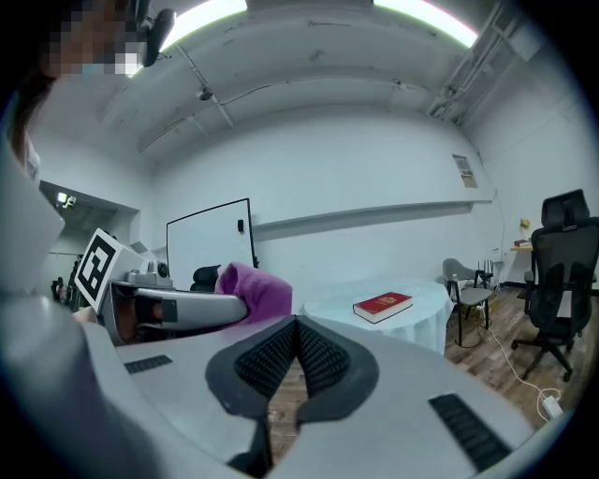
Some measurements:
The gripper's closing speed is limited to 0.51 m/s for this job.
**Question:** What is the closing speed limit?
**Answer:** The closing speed limit is 0.51 m/s.

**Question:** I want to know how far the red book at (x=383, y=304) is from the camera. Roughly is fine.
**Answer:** 61 cm

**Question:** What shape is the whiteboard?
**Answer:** Roughly rectangular

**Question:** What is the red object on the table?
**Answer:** A book

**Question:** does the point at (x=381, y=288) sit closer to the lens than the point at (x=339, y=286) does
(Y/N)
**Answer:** Y

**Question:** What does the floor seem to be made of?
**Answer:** The floor seems to be made of wood or wood-look planks.

